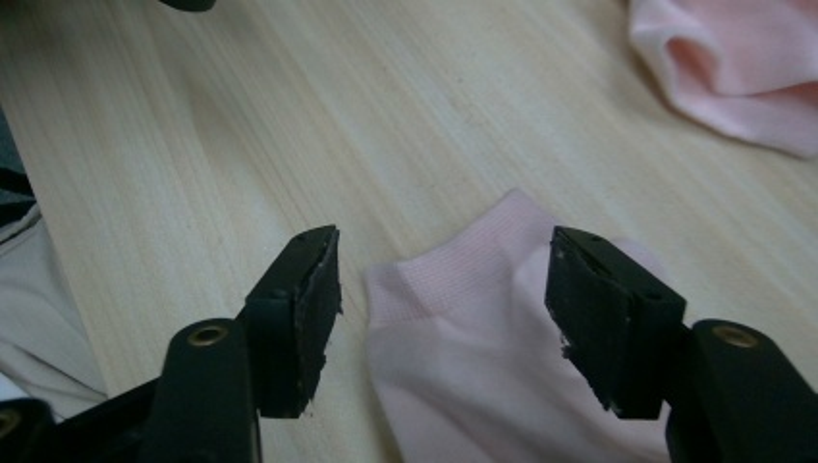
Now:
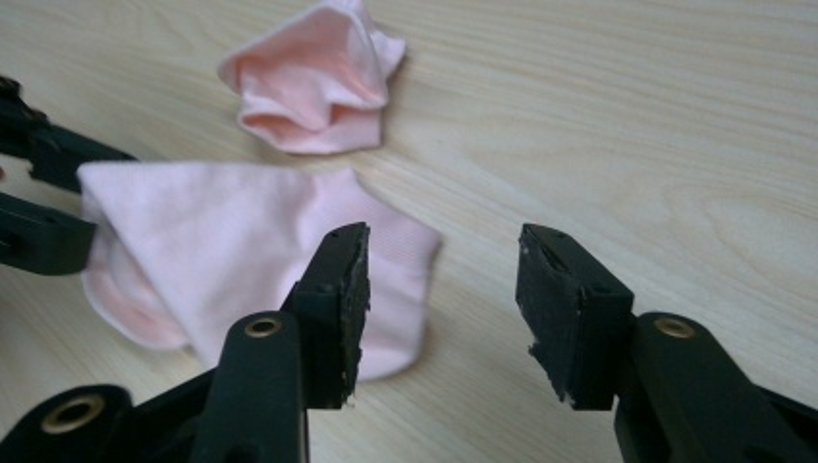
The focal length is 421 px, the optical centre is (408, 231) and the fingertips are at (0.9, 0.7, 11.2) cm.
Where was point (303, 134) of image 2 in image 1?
[699, 89]
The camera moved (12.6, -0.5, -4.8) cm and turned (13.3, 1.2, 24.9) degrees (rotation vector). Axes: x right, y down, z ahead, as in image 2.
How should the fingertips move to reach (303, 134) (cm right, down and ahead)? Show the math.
In image 1: (699, 89)
Lens distortion: small
Corrected for the turn = (699, 89) rotated by (-13.3, -1.2, -24.9) degrees = (606, 94)
Shift in x = 606 - 303 = 303 px
Pixels from centre = 606 - 408 = 198 px
Depth = (focal length · move right - pixels from centre · move ahead) / shift = (421 · 12.6 - 198 · (-4.8)) / 303 = (5304.6 - (-950.4)) / 303 = 6255 / 303 = 20.6 cm
Right of the camera = (x - centre x) · depth / focal length = (303 - 408) · 20.6 / 421 = -5.1 cm
Down from the camera = (y - centre y) · depth / focal length = (134 - 231) · 20.6 / 421 = -4.7 cm
From the fingertips = (right, down, depth) - fingertips = (-5.1, -4.7, 20.6) - (0.9, 0.7, 11.2) = (-6.0, -5.4, 9.4) cm
Would closing now pinch that exact spot? no
